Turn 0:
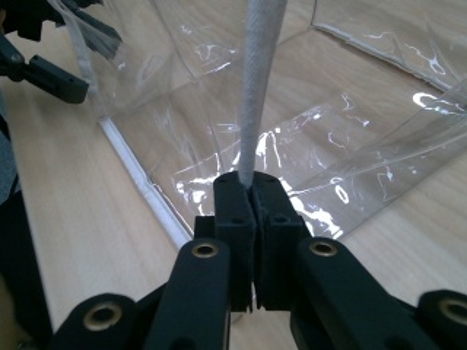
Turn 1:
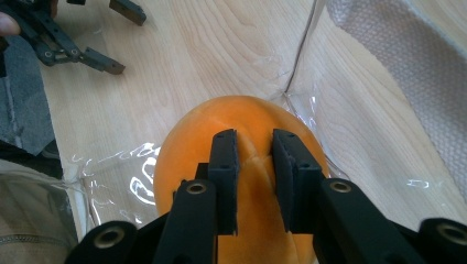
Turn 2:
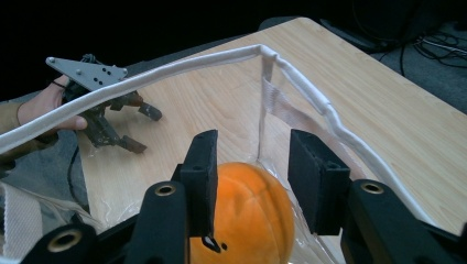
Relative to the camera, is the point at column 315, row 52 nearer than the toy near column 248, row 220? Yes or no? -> no
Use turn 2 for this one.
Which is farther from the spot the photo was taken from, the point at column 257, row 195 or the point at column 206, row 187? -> the point at column 257, row 195
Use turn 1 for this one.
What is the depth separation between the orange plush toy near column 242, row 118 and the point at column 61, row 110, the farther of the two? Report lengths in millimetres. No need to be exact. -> 149 millimetres
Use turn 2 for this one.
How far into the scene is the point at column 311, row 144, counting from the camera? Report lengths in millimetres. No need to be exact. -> 90 millimetres
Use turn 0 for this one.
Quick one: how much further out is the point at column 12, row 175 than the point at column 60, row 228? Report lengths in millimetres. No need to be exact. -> 872 millimetres
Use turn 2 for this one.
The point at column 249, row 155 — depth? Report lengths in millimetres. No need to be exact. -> 377 millimetres
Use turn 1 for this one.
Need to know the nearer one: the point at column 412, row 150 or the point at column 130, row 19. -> the point at column 412, row 150
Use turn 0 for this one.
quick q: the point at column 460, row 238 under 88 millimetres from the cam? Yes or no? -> no
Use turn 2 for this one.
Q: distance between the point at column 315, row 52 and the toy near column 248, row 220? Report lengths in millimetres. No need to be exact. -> 465 millimetres
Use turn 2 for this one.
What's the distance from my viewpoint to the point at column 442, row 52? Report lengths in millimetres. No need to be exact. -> 1549 millimetres
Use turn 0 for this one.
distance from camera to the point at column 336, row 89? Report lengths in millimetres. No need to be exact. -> 277 millimetres
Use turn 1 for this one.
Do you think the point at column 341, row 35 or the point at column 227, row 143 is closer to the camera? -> the point at column 227, row 143
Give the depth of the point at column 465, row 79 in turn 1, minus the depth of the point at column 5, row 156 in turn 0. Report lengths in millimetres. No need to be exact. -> -1066 millimetres
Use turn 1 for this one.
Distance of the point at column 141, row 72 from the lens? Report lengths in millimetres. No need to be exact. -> 279 millimetres
